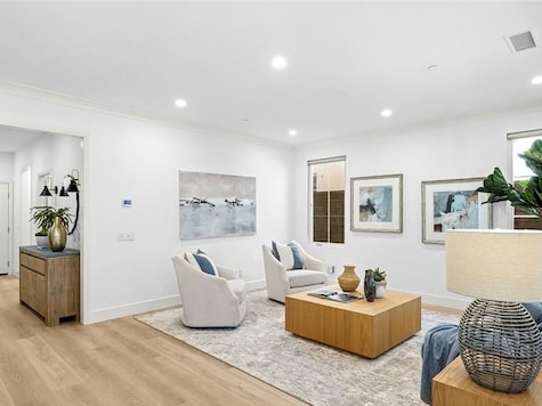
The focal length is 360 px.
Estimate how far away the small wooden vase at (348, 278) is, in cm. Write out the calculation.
Endpoints: (348, 264), (348, 292)
Real size ≈ 31.8 cm
Apparent size = 292 - 264 = 28 px
Distance = focal length × real size / apparent size = 360 × 31.8 / 28 = 408.9 cm
